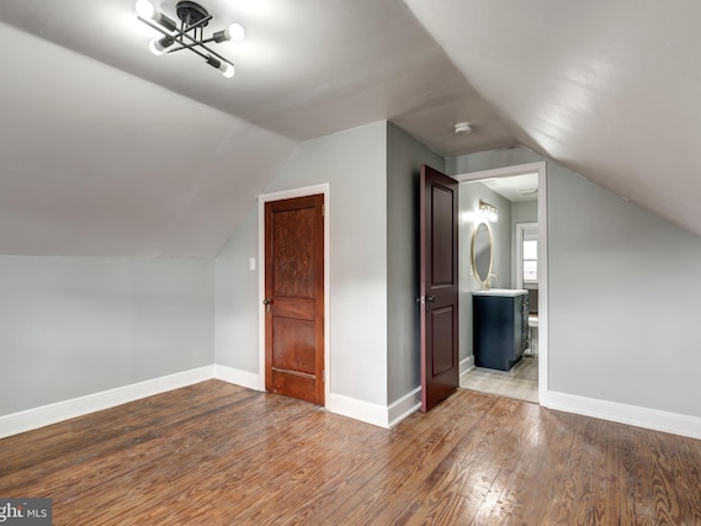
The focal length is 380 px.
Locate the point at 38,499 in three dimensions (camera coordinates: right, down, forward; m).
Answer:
(-1.67, 1.27, 2.06)

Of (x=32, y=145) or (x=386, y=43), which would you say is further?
(x=32, y=145)

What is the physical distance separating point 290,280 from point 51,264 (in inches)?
75.3

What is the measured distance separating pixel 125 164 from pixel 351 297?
6.39ft

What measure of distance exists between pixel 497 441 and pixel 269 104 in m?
2.88

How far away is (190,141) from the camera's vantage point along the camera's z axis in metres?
2.86

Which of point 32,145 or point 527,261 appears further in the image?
point 527,261

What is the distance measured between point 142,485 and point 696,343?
376 centimetres

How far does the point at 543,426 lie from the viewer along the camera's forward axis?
2.81m

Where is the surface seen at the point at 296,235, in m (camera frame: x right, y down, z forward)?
(-0.51, -0.25, 3.55)

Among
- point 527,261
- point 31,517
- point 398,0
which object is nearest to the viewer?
point 398,0

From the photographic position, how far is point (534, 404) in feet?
10.6

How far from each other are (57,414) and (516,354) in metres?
4.56

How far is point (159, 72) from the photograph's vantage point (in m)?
2.25

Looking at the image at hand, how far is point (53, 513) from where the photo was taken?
6.37 feet

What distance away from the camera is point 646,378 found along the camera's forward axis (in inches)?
110

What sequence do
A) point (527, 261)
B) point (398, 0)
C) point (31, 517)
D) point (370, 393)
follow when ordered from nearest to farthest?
1. point (398, 0)
2. point (31, 517)
3. point (370, 393)
4. point (527, 261)

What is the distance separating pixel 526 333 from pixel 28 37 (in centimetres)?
550

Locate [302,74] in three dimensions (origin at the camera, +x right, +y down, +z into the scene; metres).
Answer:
(-0.29, -1.14, 2.29)

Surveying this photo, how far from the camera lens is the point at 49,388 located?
3061 millimetres

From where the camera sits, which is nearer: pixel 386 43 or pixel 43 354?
pixel 386 43

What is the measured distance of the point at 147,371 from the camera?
3.67 meters

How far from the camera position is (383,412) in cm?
290
